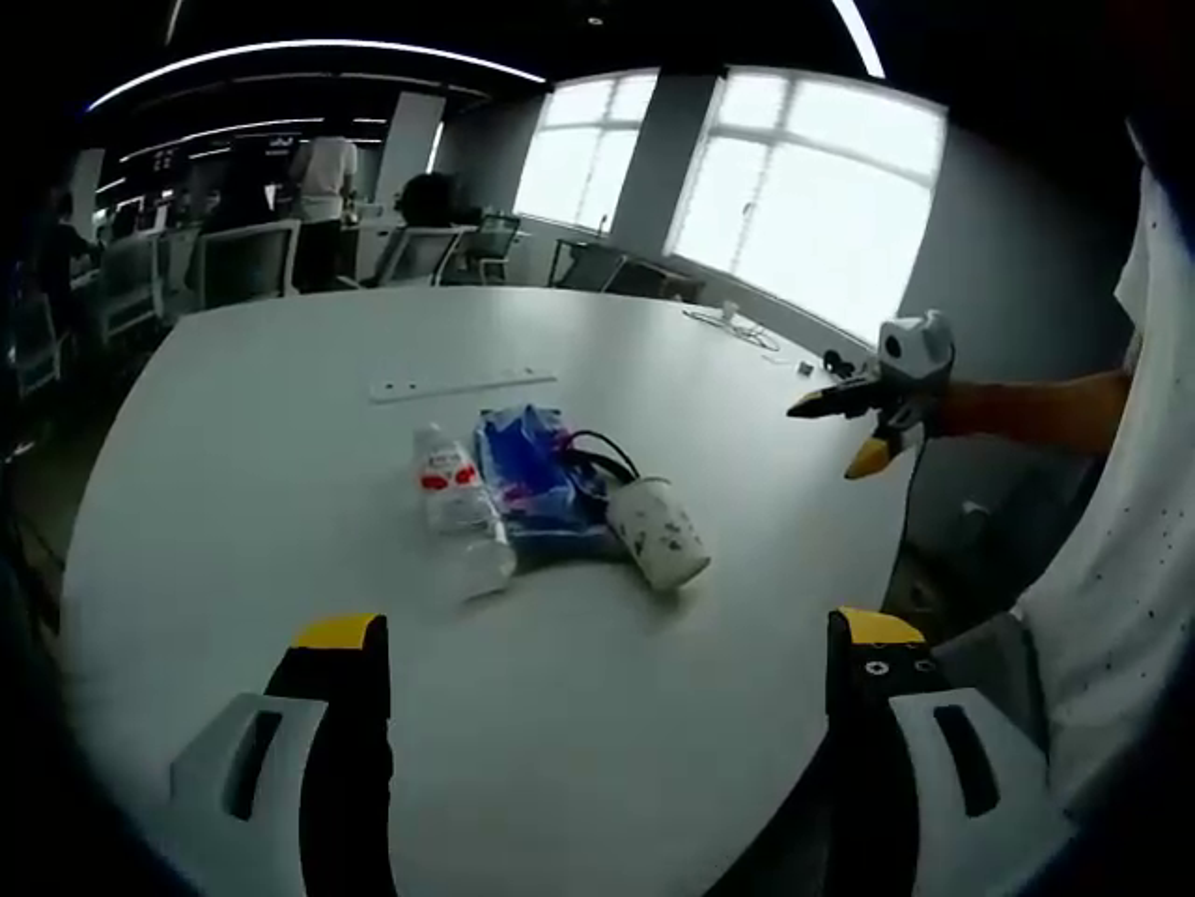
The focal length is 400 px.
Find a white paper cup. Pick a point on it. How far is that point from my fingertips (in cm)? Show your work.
Where the fingertips would meet: at (599, 597), depth ≈ 12.4 cm
White paper cup: at (645, 512), depth ≈ 31.7 cm
Ahead = object depth - fingertip depth = 31.7 - 12.4 = 19.3 cm
Right of the fingertips ≈ 3.3 cm
Down from the fingertips ≈ 0.4 cm
Straight-line distance = √(ahead² + right² + down²) = √(19.3² + 3.3² + 0.4²) = 19.6 cm
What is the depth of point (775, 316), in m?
2.334
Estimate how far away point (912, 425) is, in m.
0.315
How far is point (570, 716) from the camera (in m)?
0.210
